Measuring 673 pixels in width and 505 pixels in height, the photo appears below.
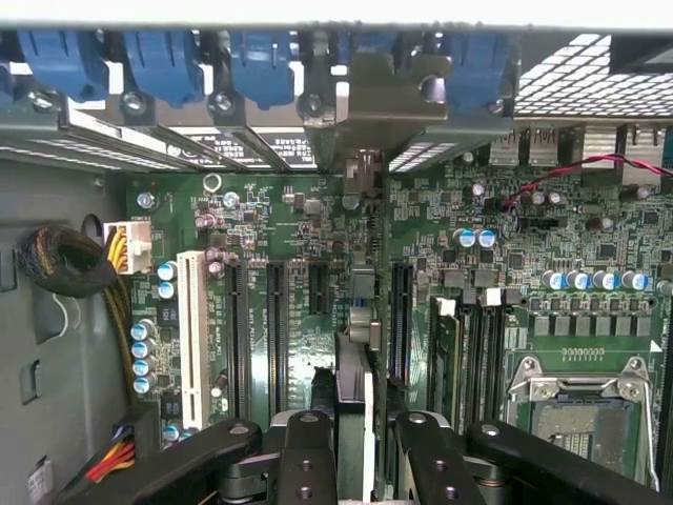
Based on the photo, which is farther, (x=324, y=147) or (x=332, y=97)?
(x=324, y=147)

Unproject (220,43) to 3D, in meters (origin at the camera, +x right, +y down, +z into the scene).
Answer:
(-0.024, -0.044, 0.084)

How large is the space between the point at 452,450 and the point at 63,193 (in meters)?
0.170

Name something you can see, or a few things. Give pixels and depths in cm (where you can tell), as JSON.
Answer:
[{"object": "motherboard", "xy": [294, 253], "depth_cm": 20.5}, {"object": "gpu", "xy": [355, 363]}]

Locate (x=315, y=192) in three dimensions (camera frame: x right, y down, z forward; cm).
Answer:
(-1.0, -3.2, 20.2)

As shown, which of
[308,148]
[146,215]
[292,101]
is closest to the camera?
[292,101]

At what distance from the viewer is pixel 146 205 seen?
20.1 cm

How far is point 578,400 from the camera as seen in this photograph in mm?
212

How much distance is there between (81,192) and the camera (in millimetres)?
177

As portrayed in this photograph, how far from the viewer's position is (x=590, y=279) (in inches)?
8.14

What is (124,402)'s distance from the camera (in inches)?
8.25

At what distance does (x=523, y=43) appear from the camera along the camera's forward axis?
89 mm

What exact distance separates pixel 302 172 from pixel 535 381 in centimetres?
15.8

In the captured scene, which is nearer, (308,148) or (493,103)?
(493,103)

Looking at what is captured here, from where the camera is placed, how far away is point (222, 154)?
149 mm

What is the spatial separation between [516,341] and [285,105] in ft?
0.573

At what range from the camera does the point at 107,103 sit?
0.301 feet

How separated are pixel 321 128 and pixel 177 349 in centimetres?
15.5
